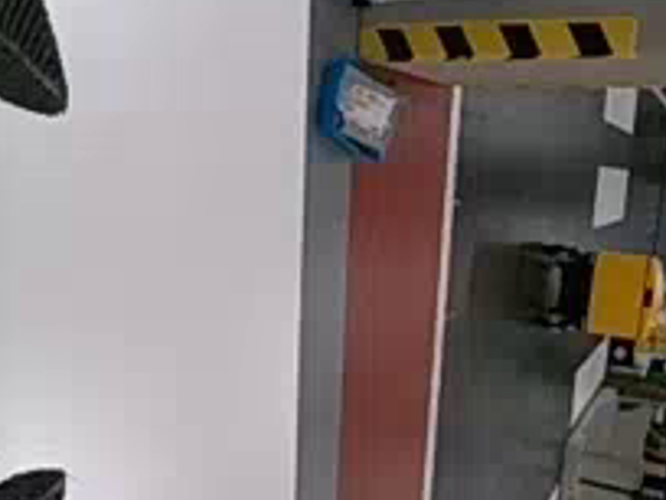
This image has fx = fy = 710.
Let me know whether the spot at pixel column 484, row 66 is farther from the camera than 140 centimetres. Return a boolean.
True
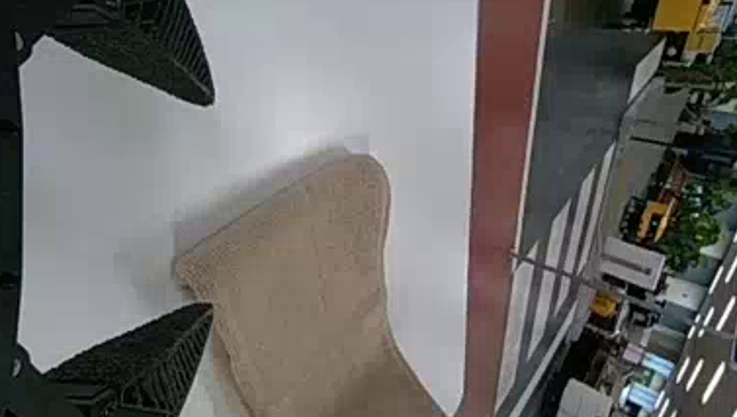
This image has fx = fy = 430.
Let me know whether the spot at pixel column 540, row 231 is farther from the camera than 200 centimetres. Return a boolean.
True
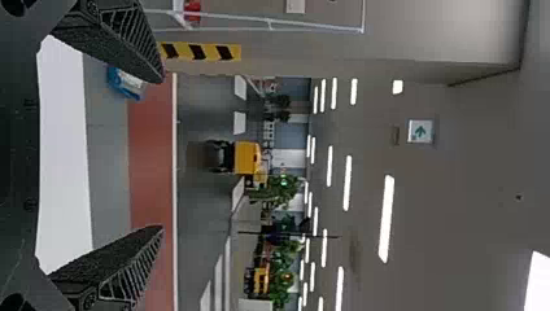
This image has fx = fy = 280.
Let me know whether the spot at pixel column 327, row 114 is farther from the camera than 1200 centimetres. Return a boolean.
False
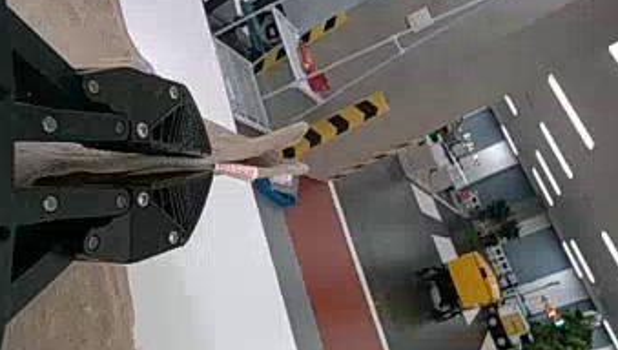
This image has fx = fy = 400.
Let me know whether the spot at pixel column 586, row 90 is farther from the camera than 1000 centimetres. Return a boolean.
False
